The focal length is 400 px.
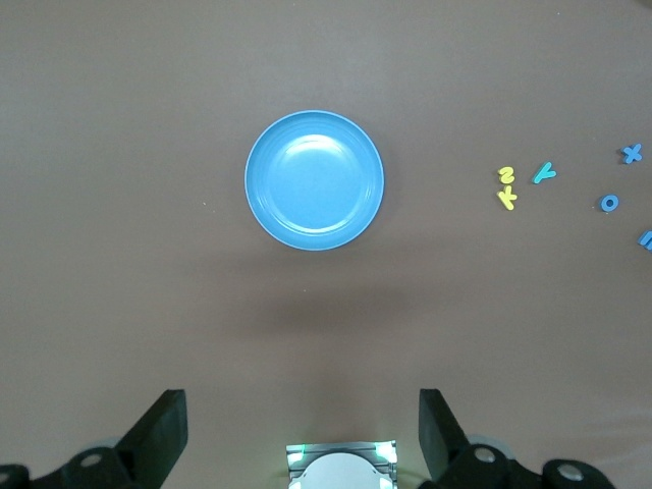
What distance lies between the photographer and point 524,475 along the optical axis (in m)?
0.103

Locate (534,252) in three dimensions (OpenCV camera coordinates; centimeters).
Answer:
(31.9, 0.5, 61.0)

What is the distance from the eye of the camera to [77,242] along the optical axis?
609mm

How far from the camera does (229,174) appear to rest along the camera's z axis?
583 mm

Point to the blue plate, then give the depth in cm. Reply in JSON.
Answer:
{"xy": [314, 179], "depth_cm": 57.9}

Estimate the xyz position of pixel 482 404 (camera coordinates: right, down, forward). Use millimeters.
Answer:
(263, 268, 674)

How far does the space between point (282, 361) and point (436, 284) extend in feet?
0.922

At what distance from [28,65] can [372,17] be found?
48.3 cm

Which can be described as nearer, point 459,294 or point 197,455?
point 459,294

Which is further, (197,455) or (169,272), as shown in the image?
(197,455)

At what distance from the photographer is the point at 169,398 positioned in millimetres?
140

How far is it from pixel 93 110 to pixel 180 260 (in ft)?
0.812

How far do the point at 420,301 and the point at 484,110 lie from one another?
29.9 cm

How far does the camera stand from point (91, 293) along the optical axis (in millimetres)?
629

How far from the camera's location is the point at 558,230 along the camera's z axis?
1.975ft

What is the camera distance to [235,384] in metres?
0.667

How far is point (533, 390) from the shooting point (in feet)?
2.190

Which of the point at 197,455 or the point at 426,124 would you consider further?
the point at 197,455
